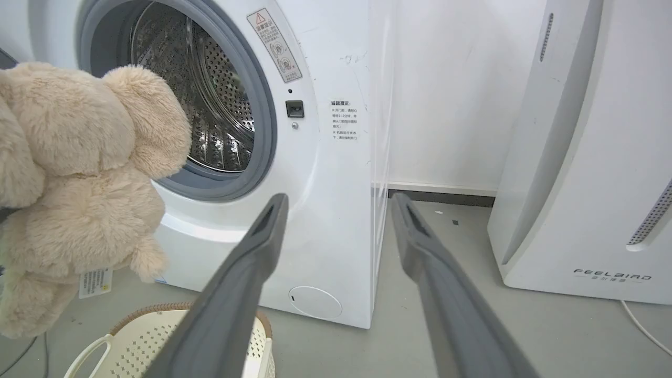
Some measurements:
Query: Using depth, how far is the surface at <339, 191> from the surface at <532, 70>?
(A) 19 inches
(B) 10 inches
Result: A
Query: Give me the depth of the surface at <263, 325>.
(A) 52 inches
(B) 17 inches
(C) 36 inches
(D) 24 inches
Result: B
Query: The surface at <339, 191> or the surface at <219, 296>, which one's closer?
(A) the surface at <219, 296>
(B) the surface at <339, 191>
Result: A
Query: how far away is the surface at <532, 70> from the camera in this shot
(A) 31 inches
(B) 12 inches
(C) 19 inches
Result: C
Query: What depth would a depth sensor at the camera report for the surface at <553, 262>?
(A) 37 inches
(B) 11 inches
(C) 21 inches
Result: C
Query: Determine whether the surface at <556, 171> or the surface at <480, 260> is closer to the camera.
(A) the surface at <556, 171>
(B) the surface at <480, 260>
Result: A
